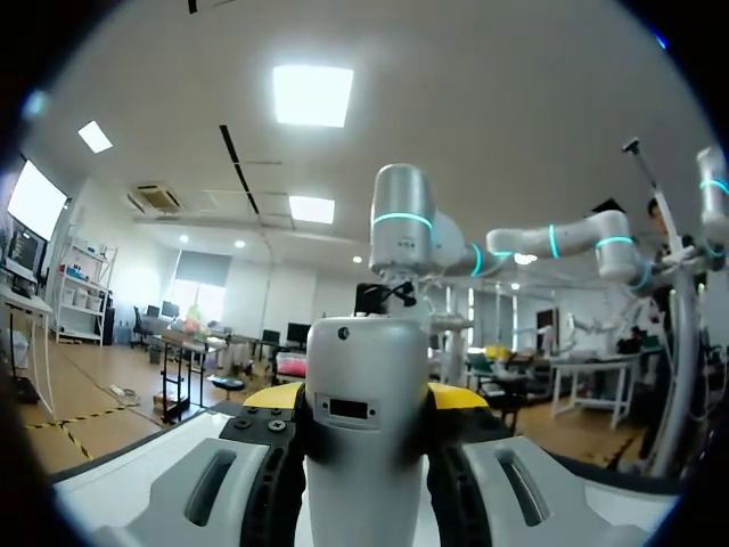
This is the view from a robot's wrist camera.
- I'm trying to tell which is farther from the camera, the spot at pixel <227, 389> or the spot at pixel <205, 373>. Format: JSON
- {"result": "spot at pixel <205, 373>"}
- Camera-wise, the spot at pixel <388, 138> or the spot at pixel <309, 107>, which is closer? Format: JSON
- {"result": "spot at pixel <309, 107>"}
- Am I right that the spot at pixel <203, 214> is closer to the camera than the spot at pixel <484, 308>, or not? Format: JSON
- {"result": true}
